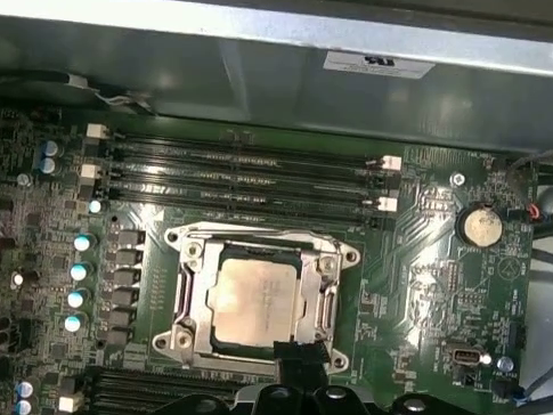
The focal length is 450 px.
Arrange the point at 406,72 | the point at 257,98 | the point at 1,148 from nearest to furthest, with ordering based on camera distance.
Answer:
the point at 406,72, the point at 257,98, the point at 1,148

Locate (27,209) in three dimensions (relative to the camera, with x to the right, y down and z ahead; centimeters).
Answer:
(-13.4, 0.1, 24.0)

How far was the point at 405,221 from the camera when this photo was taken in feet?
0.797

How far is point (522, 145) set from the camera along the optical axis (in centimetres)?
21.4

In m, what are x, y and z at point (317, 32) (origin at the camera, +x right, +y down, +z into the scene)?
(0.008, -0.036, 0.091)

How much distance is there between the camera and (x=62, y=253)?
0.240m

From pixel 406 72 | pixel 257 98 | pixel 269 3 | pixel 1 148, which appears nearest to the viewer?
pixel 269 3

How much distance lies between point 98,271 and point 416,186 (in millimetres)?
176

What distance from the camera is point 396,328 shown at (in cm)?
24.3

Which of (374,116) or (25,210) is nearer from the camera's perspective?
(374,116)

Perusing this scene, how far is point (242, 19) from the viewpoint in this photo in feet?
0.296

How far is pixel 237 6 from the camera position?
90 mm

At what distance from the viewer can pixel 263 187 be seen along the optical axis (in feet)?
0.784

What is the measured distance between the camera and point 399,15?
91 mm

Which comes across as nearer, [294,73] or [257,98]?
[294,73]

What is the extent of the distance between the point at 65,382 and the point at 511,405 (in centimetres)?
23.1

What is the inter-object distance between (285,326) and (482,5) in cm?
18.1

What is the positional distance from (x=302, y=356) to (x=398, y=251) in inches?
4.36

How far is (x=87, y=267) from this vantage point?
23.6cm

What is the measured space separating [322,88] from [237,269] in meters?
0.110

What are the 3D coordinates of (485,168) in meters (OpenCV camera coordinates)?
(0.113, -0.021, 0.243)

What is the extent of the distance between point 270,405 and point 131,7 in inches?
3.71

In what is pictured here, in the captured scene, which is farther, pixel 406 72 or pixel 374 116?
pixel 374 116
